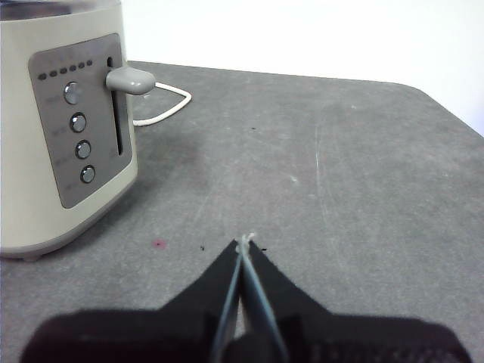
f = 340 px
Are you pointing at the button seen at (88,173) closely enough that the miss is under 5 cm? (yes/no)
No
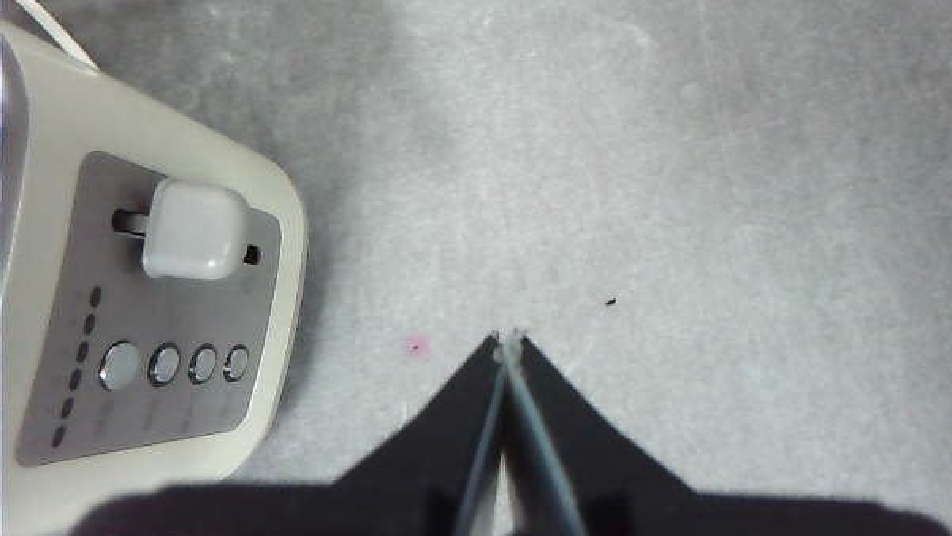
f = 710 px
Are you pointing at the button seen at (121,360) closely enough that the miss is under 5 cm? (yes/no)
No
